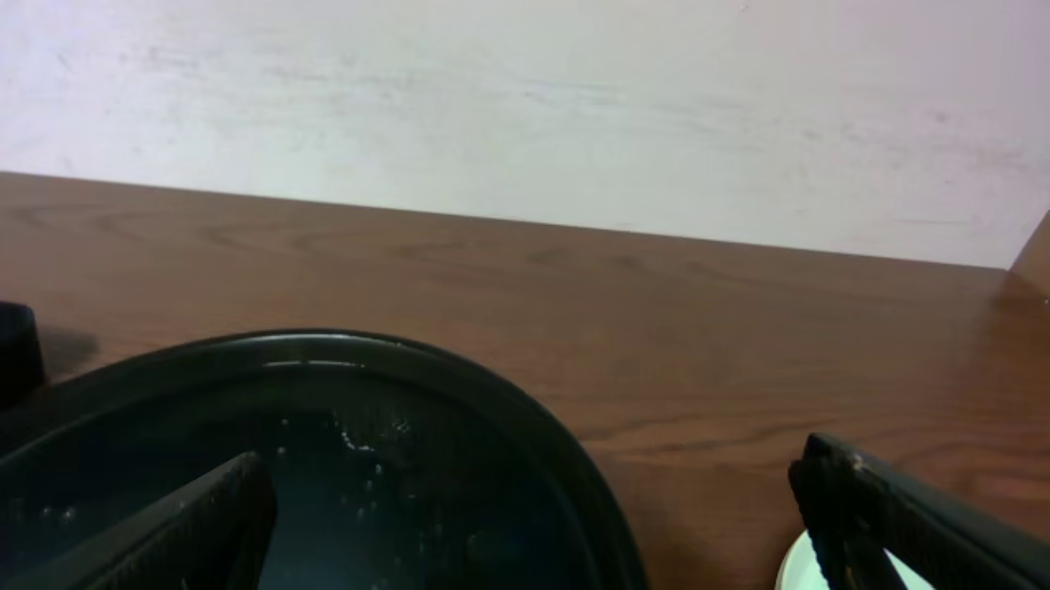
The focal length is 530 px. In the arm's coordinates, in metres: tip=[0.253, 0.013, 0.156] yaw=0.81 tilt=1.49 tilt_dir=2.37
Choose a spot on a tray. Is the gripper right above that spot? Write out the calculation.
Tray: at (494, 385)
Spot straight below the gripper: below the image
Offset right in the image ≈ -0.005 m
Offset up in the image ≈ 0.202 m
Image right, in the arm's axes = (cos(yaw), sin(yaw)) = (cos(0.81), sin(0.81)) = (0.689, 0.724)
Image up, in the arm's axes = (-sin(yaw), cos(yaw)) = (-0.724, 0.689)
Move = offset right × image right + offset up × image up = -0.005 × (0.689, 0.724) + 0.202 × (-0.724, 0.689) = (-0.150, 0.136) m
Target = tip + move = (0.253, 0.013) + (-0.150, 0.136) = (0.103, 0.149) m
Length of the move = √((-0.150)² + 0.136²) = 0.202 m
Lined up (within 0.02 m)? 0.202 ≥ 0.02, so no
